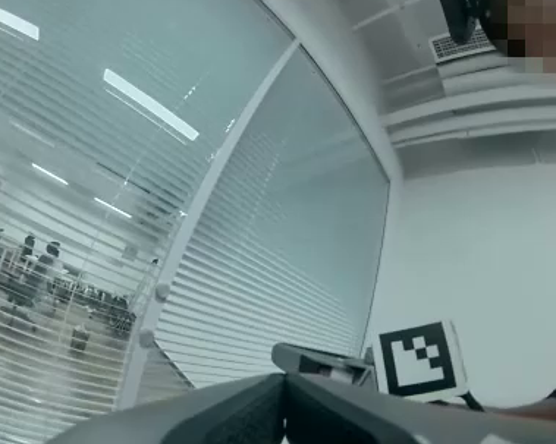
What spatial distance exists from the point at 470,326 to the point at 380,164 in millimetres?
969

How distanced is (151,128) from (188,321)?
0.443 metres

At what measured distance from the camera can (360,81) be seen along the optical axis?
46.04 inches

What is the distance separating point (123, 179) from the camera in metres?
0.415

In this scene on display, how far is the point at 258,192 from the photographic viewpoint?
2.085ft

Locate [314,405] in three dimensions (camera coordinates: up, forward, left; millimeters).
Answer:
(-71, 67, -14)

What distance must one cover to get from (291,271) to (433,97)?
65.19 inches

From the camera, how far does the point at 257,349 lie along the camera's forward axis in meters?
0.546

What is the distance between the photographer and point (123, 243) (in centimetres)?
39.9

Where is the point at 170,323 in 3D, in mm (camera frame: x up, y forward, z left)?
(-206, 411, 231)

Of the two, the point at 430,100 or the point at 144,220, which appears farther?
the point at 430,100

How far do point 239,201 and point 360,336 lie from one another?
83.4 cm

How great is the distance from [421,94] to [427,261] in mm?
1252

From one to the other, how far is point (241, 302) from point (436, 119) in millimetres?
1600

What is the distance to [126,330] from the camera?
0.366 meters

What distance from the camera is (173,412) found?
0.165ft

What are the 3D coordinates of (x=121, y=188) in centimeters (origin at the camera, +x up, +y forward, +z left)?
(8.0, 41.0, 31.8)

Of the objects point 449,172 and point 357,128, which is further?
point 449,172

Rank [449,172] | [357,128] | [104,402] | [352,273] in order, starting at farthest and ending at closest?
[449,172]
[357,128]
[352,273]
[104,402]

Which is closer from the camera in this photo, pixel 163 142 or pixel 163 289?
pixel 163 289

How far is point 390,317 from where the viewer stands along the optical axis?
0.929 meters

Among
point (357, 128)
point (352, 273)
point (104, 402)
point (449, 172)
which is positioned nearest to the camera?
point (104, 402)

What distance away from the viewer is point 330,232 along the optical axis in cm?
83.4
